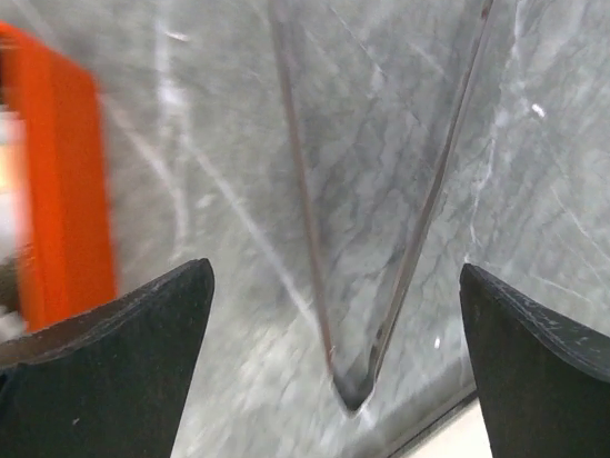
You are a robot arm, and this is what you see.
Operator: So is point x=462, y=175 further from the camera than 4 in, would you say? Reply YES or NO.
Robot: YES
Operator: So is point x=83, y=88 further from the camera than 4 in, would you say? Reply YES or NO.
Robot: YES
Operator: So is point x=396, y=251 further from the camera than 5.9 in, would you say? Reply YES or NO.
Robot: YES
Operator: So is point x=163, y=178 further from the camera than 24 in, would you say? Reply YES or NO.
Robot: NO
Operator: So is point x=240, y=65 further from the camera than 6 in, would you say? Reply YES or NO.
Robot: YES
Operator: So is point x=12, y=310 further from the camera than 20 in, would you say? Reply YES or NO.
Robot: NO
